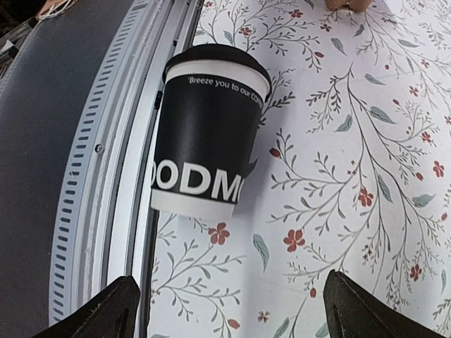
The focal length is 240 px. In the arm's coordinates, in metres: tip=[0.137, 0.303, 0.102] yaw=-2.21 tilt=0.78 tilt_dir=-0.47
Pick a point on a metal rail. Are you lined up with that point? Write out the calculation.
Metal rail: pixel (106, 176)
Spot straight below the gripper: (248, 268)
Gap right in the image ≈ -0.146 m
Gap up in the image ≈ 0.088 m
Image right, in the arm's axes = (cos(yaw), sin(yaw)) = (cos(-2.21), sin(-2.21)) = (-0.597, -0.803)
Image up, in the arm's axes = (-sin(yaw), cos(yaw)) = (0.803, -0.597)
Move = gap right · image right + gap up · image up = -0.146 · (-0.597, -0.803) + 0.088 · (0.803, -0.597) = (0.158, 0.065) m
Goal = tip + move = (0.137, 0.303) + (0.158, 0.065) = (0.295, 0.368) m
Distance to move = √(0.158² + 0.065²) = 0.171 m
Lined up (within 0.02 m)? 0.171 ≥ 0.02, so no
